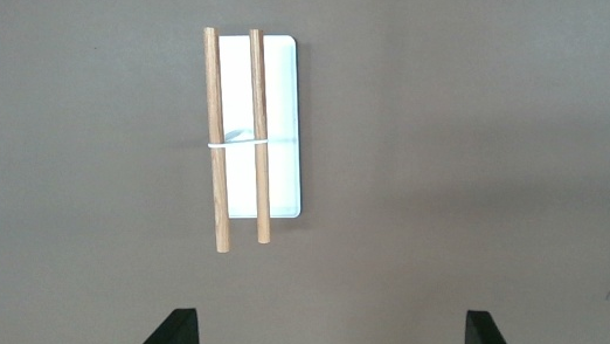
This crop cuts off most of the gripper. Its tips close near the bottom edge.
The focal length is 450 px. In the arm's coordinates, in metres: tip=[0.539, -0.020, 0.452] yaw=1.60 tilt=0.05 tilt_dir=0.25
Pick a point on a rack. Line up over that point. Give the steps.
Rack: pixel (257, 131)
Spot straight below the gripper: (348, 165)
Offset right in the image ≈ -0.101 m
Offset up in the image ≈ 0.054 m
Image right, in the arm's axes = (cos(yaw), sin(yaw)) = (cos(1.60), sin(1.60)) = (-0.029, 1.000)
Image up, in the arm's axes = (-sin(yaw), cos(yaw)) = (-1.000, -0.029)
Move = offset right × image right + offset up × image up = -0.101 × (-0.029, 1.000) + 0.054 × (-1.000, -0.029) = (-0.051, -0.103) m
Goal = tip + move = (0.539, -0.020) + (-0.051, -0.103) = (0.488, -0.123) m
Distance to move = √((-0.051)² + (-0.103)²) = 0.115 m
Lined up already (within 0.02 m)? 0.115 ≥ 0.02, so no
